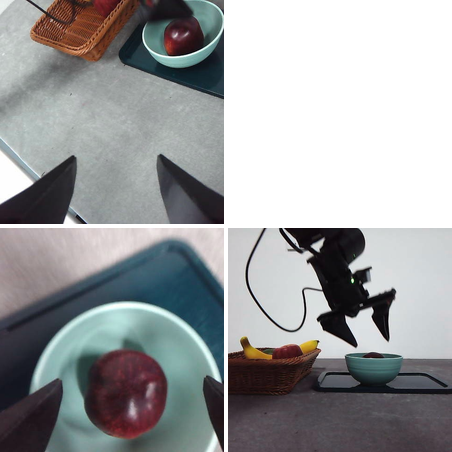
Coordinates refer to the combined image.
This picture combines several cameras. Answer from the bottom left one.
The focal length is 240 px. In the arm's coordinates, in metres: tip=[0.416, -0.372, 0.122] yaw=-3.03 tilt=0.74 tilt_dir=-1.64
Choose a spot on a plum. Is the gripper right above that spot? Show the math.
Plum: pixel (126, 393)
Spot straight below the gripper: (128, 390)
Error right in the picture ≈ -0.002 m
Error up in the picture ≈ -0.002 m
Picture right, in the arm's axes = (cos(yaw), sin(yaw)) = (cos(-3.03), sin(-3.03)) = (-0.994, -0.111)
Picture up, in the arm's axes = (-sin(yaw), cos(yaw)) = (0.111, -0.994)
Move = error right × picture right + error up × picture up = -0.002 × (-0.994, -0.111) + (-0.002) × (0.111, -0.994) = (0.002, 0.002) m
New position = tip + move = (0.416, -0.372) + (0.002, 0.002) = (0.418, -0.370) m
Distance to move = √(0.002² + 0.002²) = 0.003 m
Lined up (within 0.02 m)? 0.003 < 0.02, so yes
